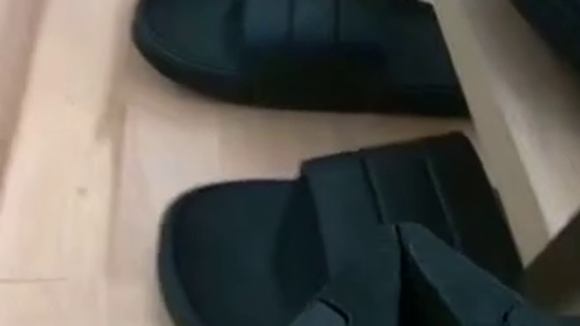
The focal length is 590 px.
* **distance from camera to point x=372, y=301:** 0.072 m
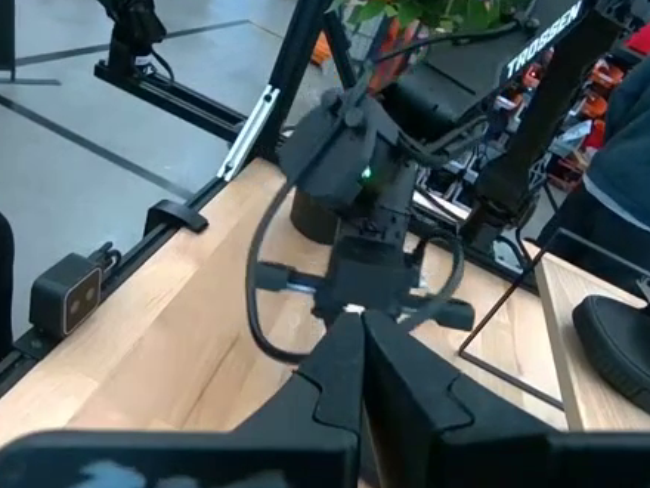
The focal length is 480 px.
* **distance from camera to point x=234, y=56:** 3.454 m
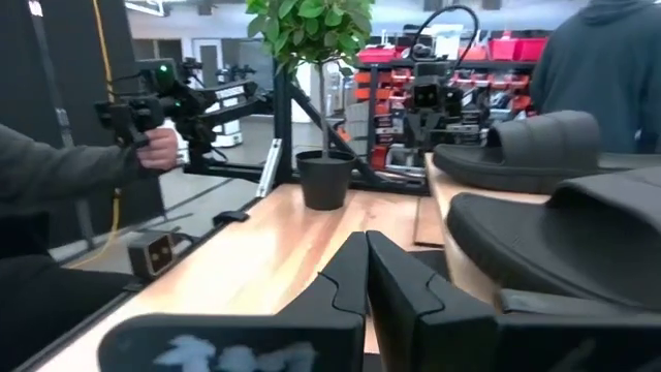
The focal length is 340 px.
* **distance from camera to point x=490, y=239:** 0.169 m
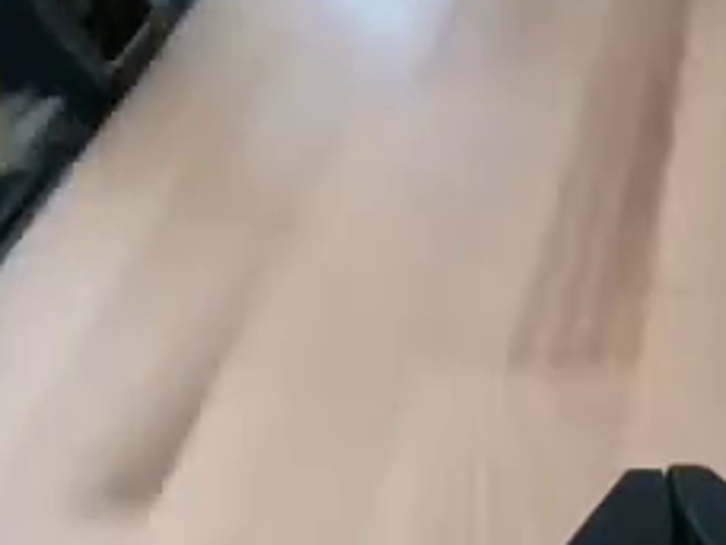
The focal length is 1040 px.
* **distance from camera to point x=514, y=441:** 0.184 m
